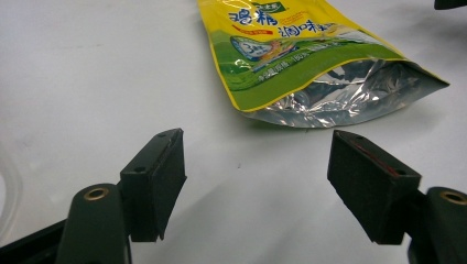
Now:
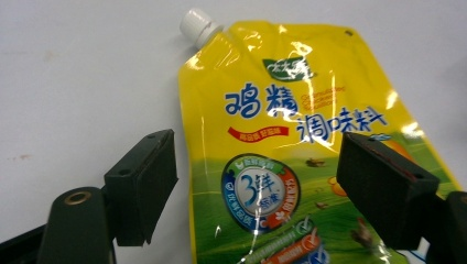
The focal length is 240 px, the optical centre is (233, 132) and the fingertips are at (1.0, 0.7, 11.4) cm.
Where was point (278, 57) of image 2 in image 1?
[261, 2]
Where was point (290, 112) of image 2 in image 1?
[272, 23]
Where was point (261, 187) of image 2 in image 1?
[256, 49]
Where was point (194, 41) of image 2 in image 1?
out of view
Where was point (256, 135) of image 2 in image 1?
[250, 32]
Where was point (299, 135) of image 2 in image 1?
[280, 35]
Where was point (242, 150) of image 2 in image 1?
[242, 35]
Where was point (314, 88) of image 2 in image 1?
[287, 15]
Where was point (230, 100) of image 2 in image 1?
[232, 16]
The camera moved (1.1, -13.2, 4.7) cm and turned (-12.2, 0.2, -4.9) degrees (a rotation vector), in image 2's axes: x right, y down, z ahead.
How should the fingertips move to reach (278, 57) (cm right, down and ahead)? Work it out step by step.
Same point in image 1: (261, 2)
Lens distortion: small
With the camera's turn undone = (261, 2) rotated by (12.2, -0.2, 4.9) degrees = (280, -70)
Parallax in y = -70 - 57 = -127 px
Pixels from centre = -70 - 132 = -202 px
Depth = (focal length * move down - pixels from centre * move ahead) / parallax = (240 * (-13.2) - (-202) * 4.7) / (-127) = (-3168 - (-949.4)) / (-127) = -2218.6 / (-127) = 17.5 cm
Right of the camera = (x - centre x) * depth / focal length = (278 - 233) * 17.5 / 240 = 3.3 cm
Down from the camera = (y - centre y) * depth / focal length = (57 - 132) * 17.5 / 240 = -5.5 cm
From the fingertips = (right, down, depth) - fingertips = (3.3, -5.5, 17.5) - (1.0, 0.7, 11.4) = (2.3, -6.2, 6.1) cm
Between the fingers? no
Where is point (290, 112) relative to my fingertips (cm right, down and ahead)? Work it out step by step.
Same point in image 1: (272, 23)
Lens distortion: small
With the camera's turn undone = (272, 23) rotated by (12.2, -0.2, 4.9) degrees = (289, -42)
Parallax in y = -42 - 112 = -154 px
Pixels from centre = -42 - 132 = -174 px
Depth = (focal length * move down - pixels from centre * move ahead) / parallax = (240 * (-13.2) - (-174) * 4.7) / (-154) = (-3168 - (-817.8)) / (-154) = -2350.2 / (-154) = 15.3 cm
Right of the camera = (x - centre x) * depth / focal length = (290 - 233) * 15.3 / 240 = 3.6 cm
Down from the camera = (y - centre y) * depth / focal length = (112 - 132) * 15.3 / 240 = -1.3 cm
From the fingertips = (right, down, depth) - fingertips = (3.6, -1.3, 15.3) - (1.0, 0.7, 11.4) = (2.6, -2.0, 3.9) cm
Between the fingers? no
